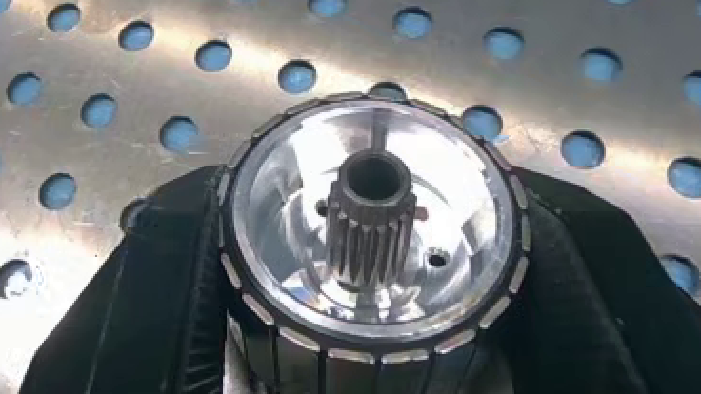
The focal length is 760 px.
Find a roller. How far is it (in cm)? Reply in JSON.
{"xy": [370, 254], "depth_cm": 8.1}
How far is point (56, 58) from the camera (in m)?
0.138
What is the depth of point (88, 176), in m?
0.125
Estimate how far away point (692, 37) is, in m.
0.124
